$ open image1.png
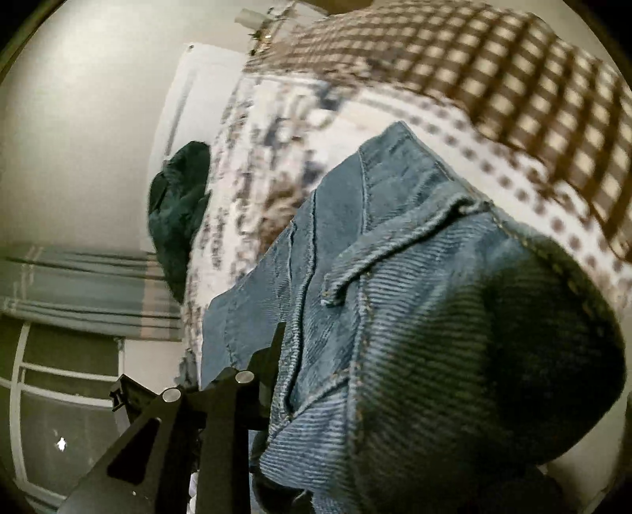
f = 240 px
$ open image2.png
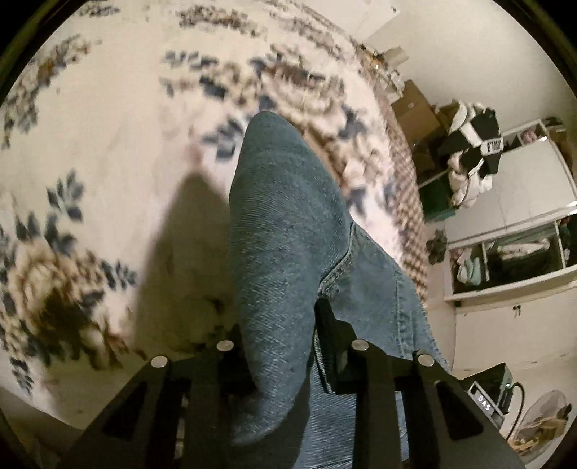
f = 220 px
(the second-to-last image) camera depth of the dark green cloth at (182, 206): 1.40 m
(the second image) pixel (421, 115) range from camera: 1.40 m
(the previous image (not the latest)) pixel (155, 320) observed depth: 1.89 m
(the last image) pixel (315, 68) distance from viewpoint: 0.39 m
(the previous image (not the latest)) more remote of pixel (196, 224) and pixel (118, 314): pixel (118, 314)
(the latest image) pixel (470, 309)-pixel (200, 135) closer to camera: pixel (200, 135)
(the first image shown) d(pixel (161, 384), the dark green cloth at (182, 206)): 1.43 m
